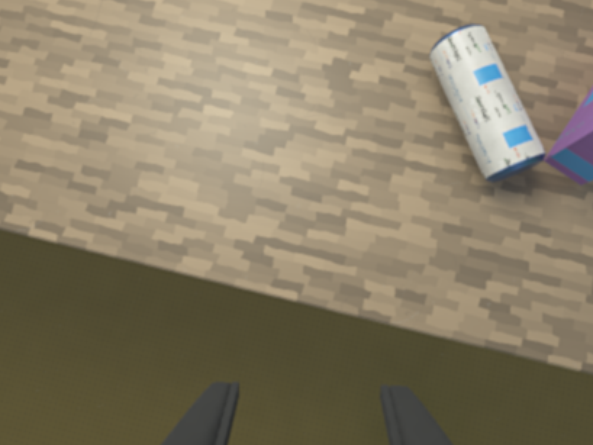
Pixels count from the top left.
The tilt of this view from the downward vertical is 9 degrees.
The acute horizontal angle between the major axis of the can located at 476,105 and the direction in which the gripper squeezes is 68 degrees.
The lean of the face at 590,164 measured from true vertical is 0 degrees.
